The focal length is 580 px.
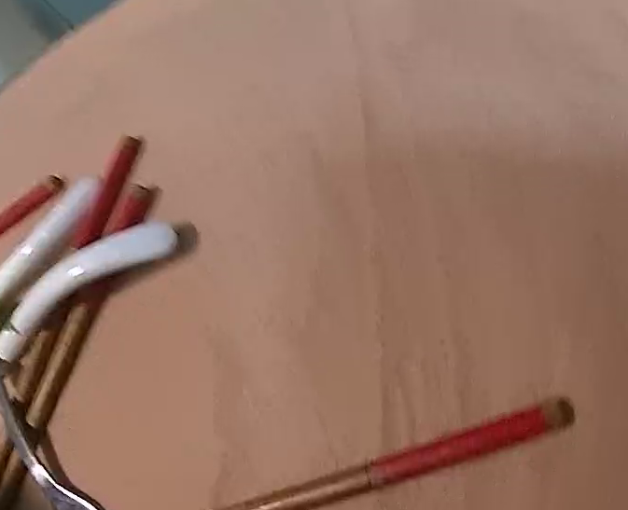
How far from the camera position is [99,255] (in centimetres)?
16.8

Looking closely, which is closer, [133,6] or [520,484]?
[520,484]

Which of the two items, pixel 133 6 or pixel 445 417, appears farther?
pixel 133 6

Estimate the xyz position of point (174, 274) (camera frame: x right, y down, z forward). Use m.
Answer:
(-0.043, 0.006, 0.177)

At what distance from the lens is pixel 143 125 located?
20.9cm

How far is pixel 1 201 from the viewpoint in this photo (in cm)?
24.0

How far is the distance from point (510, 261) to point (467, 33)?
7.5 cm

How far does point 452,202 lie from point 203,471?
0.10 m

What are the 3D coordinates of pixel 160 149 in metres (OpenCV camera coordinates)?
(-0.052, -0.039, 0.200)

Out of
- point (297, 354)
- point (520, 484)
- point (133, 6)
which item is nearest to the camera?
point (520, 484)

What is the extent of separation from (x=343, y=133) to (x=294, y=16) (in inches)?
2.33

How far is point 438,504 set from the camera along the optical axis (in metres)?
0.12

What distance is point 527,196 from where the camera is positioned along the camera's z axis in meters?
0.14

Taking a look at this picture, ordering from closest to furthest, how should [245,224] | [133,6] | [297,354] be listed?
[297,354] → [245,224] → [133,6]

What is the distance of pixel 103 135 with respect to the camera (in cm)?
21.8

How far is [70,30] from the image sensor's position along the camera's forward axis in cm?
32.0

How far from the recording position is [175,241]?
0.565ft

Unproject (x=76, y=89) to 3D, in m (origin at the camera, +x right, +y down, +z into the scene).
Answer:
(-0.101, -0.081, 0.240)

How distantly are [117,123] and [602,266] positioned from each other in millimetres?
177

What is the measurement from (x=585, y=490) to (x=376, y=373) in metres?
0.06

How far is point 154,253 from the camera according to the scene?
0.17 meters

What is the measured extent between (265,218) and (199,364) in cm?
4.7

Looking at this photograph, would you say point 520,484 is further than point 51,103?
No
